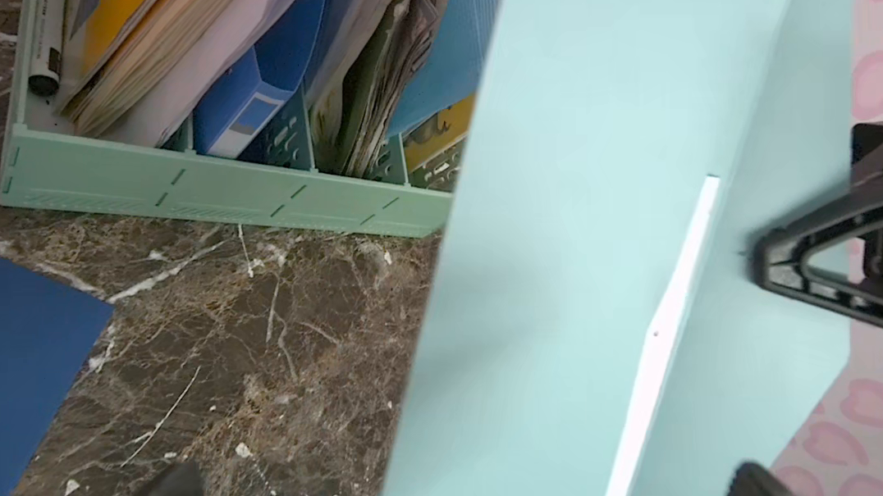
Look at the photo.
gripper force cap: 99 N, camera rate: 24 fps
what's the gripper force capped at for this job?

99 N

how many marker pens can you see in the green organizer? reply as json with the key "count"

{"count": 1}

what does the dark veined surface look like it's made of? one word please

marble

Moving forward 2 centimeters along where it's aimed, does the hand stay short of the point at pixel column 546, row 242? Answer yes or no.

yes

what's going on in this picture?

a black gripper is near a big pale blue board or folder with a white strip on it, next to a light green organizer full of papers and folders on a dark veined marble-look surface.

